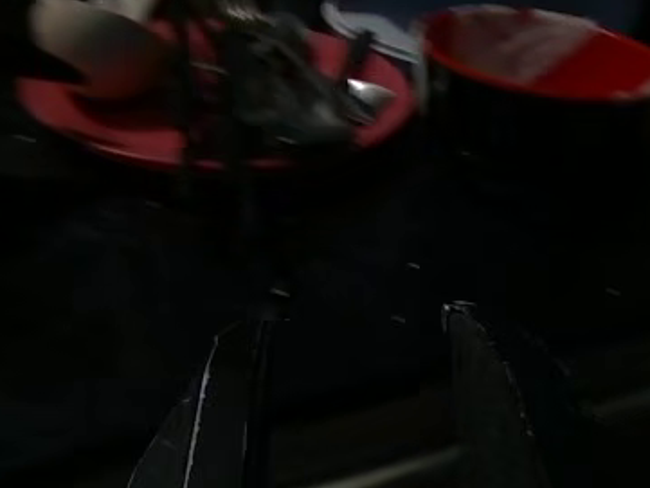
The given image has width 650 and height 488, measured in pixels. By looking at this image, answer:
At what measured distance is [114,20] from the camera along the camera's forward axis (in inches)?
14.28

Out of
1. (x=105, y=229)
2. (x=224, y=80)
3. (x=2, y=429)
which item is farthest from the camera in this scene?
(x=224, y=80)

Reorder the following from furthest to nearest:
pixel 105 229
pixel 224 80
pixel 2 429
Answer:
pixel 224 80 > pixel 105 229 > pixel 2 429

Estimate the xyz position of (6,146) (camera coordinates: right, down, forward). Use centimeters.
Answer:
(-16.7, -5.1, 37.5)

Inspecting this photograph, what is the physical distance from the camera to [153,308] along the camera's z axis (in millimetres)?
276

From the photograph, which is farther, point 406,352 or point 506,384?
point 406,352

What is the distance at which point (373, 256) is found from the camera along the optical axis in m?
0.32

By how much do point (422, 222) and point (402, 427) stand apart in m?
0.11

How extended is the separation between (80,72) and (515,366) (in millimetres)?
343

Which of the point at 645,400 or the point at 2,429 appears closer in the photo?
the point at 2,429

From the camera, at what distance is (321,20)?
0.62m

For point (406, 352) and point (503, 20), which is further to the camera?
point (503, 20)

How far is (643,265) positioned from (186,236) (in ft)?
0.68

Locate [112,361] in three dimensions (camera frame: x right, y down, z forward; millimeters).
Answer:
(-73, 40, 250)

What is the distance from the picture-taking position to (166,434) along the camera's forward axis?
0.268ft

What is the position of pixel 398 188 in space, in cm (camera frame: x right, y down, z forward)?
(3.7, -3.0, 37.4)

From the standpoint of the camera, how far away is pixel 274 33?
45.9 centimetres

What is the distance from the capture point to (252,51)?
1.408 ft

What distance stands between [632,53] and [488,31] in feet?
0.26

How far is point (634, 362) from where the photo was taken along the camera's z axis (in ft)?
1.01

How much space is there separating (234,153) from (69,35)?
109mm

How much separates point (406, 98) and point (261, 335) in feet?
1.09

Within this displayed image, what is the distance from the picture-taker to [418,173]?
1.277 feet
